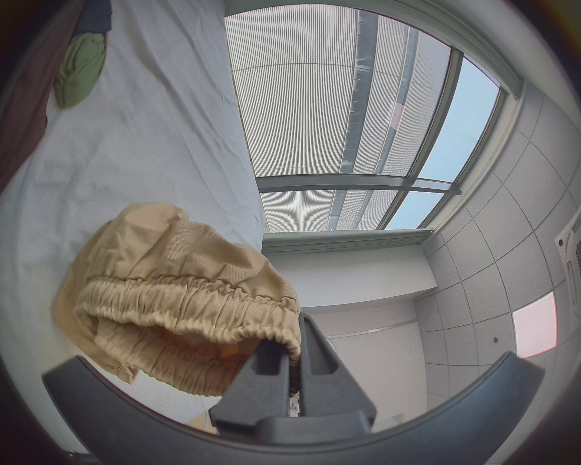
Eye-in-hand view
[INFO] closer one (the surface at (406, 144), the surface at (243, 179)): The surface at (243, 179)
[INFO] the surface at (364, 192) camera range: 1.58m
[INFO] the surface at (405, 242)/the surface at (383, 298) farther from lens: The surface at (405, 242)
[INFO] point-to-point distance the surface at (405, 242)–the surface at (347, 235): 1.21m
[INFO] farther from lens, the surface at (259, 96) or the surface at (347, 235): The surface at (347, 235)
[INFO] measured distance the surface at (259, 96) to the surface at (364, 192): 1.34m
